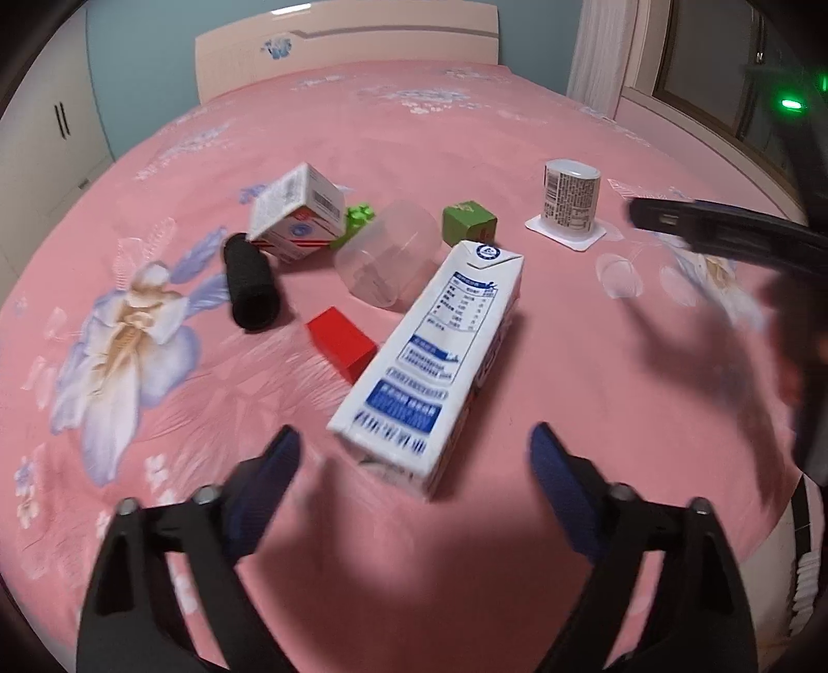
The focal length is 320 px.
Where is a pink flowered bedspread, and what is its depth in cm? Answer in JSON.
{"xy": [466, 114], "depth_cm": 48.5}
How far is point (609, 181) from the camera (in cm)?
33.0
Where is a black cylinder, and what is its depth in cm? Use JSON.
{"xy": [251, 287], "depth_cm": 16.7}
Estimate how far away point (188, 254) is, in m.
0.224
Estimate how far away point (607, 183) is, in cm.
32.5
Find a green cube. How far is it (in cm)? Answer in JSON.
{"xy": [468, 222], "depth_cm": 21.1}
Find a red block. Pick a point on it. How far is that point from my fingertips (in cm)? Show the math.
Where the fingertips would meet: at (417, 427), depth ≈ 13.1 cm
Red block: at (341, 341), depth ≈ 15.9 cm
Ahead = object depth - fingertip depth = 15.9 - 13.1 = 2.8 cm
Right of the fingertips ≈ -3.9 cm
Down from the fingertips ≈ -3.6 cm
Total distance = sqrt(ahead^2 + right^2 + down^2) = sqrt(2.8^2 + (-3.9)^2 + (-3.6)^2) = 6.0 cm
